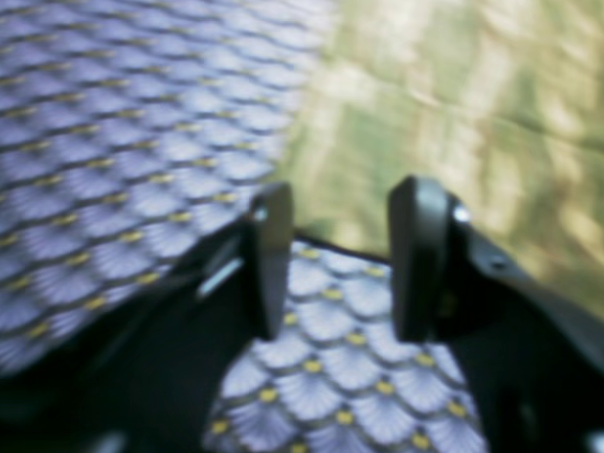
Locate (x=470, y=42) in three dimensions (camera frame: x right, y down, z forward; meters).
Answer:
(0.135, -0.147, 0.292)

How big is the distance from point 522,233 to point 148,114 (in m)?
0.252

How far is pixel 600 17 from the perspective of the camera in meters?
0.314

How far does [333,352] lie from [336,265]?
4.9 centimetres

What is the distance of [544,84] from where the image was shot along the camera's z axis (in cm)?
27.6

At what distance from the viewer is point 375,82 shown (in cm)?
27.2

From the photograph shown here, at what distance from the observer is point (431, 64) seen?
0.919 feet

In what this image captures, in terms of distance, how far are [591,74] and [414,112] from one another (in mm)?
163

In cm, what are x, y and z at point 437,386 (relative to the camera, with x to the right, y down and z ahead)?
(7.3, 8.6, 19.6)

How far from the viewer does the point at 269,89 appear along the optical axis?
10.66 inches

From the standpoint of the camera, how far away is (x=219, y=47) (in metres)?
0.283

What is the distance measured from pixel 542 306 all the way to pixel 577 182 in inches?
9.24

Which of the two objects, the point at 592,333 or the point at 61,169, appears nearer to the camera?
the point at 592,333

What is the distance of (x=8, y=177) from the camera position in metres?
0.242

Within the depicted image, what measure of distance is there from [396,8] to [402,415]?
0.985 ft

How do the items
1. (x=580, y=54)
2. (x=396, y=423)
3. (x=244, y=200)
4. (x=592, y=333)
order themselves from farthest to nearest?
(x=580, y=54)
(x=244, y=200)
(x=396, y=423)
(x=592, y=333)

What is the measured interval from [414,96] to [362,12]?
89 millimetres

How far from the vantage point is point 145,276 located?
0.218m

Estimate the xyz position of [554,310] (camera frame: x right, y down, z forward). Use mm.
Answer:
(45, 15, 62)

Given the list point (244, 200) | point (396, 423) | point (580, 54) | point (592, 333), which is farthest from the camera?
point (580, 54)

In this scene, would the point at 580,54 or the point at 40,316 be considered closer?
the point at 40,316

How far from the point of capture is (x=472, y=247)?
84 millimetres

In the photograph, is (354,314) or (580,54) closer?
(354,314)
